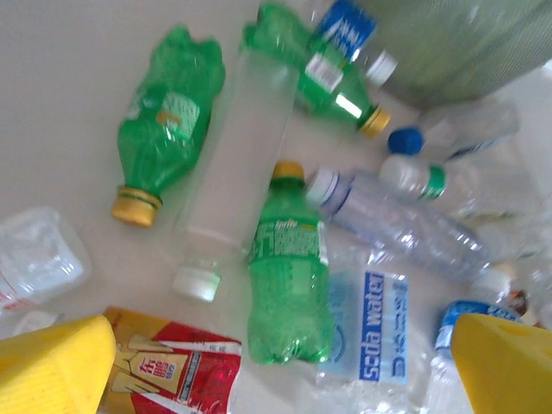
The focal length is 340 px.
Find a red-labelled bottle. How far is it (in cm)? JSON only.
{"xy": [177, 371], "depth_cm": 19.4}
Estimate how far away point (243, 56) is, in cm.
28.7
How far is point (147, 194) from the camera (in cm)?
23.1
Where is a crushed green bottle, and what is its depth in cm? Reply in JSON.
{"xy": [168, 121], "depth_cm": 23.5}
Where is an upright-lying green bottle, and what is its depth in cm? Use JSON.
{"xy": [289, 285], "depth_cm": 23.6}
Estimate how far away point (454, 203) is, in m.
0.328
